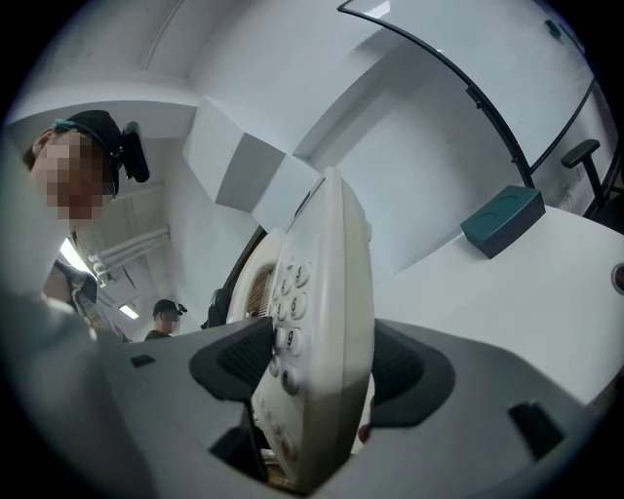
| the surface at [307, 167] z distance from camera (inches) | 24.5 |
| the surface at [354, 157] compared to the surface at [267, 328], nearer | surface at [267, 328] |
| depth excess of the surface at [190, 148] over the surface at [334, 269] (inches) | 21.6 |
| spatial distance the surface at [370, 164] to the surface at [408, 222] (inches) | 12.4 |
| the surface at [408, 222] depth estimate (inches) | 23.9 |
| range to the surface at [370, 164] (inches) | 23.0 |
